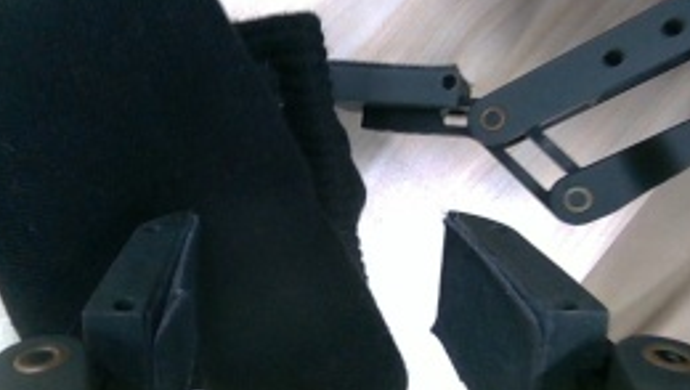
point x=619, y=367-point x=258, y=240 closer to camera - Point x=619, y=367
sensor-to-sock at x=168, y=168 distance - 87 mm
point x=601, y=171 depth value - 117 mm
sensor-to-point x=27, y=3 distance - 75 mm
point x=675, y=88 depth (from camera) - 214 mm
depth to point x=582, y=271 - 200 mm
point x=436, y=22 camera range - 169 mm
